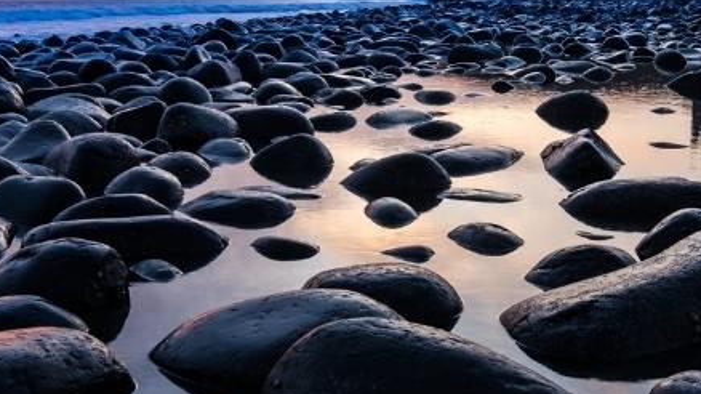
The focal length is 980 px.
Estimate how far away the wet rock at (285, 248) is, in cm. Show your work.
Edges: (251, 243), (317, 254)
Real size ≈ 22.7 cm
Size in pixels = sqrt((317 - 251)^2 + (254 - 243)^2) = 67 px
Distance from the camera = focal length * real size / size in pixels = 980 * 22.7 / 67 = 332.0 cm
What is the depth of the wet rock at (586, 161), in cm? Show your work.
Edges: (544, 171), (612, 150)
Real size ≈ 32.6 cm
Size in pixels = sqrt((612 - 544)^2 + (171 - 150)^2) = 71 px
Distance from the camera = focal length * real size / size in pixels = 980 * 32.6 / 71 = 450.0 cm
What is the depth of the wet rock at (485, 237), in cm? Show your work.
Edges: (448, 233), (523, 243)
Real size ≈ 26.0 cm
Size in pixels = sqrt((523 - 448)^2 + (243 - 233)^2) = 76 px
Distance from the camera = focal length * real size / size in pixels = 980 * 26.0 / 76 = 335.3 cm
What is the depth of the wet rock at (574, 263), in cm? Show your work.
Edges: (525, 280), (626, 251)
Real size ≈ 31.7 cm
Size in pixels = sqrt((626 - 525)^2 + (280 - 251)^2) = 105 px
Distance from the camera = focal length * real size / size in pixels = 980 * 31.7 / 105 = 295.9 cm
